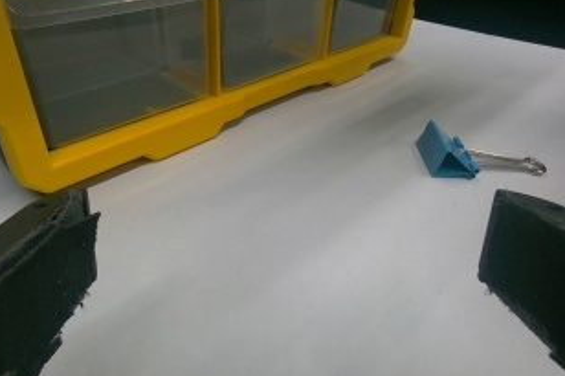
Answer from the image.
Would the blue clip make it through a 0.014 m-wide passage? Return JSON.
=> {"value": false}
How far is the yellow organizer from where the picture was taken? (in metres) Roughly is fine. Return JSON.
=> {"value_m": 0.22}
Determine the length of the blue clip. (in metres) Roughly is fine. Return JSON.
=> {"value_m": 0.04}
How far do you reckon the yellow organizer at pixel column 112, row 54 is from the blue clip at pixel column 446, row 158? (in metres) Roughly is fine. Return JSON.
=> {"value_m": 0.21}
